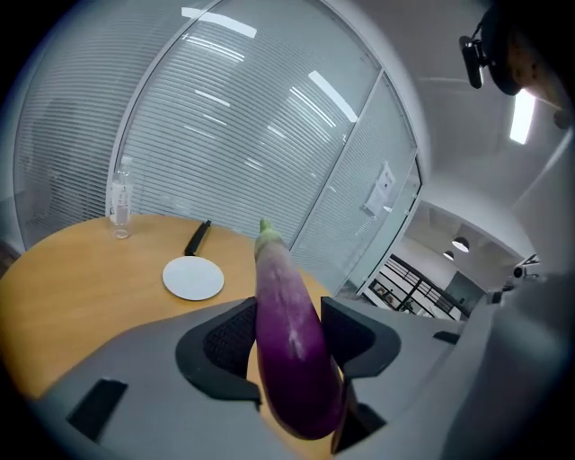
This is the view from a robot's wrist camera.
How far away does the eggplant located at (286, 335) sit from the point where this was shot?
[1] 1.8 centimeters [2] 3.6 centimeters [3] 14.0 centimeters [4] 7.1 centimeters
[4]

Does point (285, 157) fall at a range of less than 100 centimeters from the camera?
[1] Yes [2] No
[1]

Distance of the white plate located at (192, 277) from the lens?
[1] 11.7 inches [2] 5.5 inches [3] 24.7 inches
[1]

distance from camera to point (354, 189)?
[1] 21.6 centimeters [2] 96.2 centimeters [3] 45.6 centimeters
[2]

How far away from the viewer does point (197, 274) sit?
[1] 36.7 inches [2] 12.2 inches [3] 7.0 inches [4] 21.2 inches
[2]

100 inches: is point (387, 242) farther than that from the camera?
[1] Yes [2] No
[2]

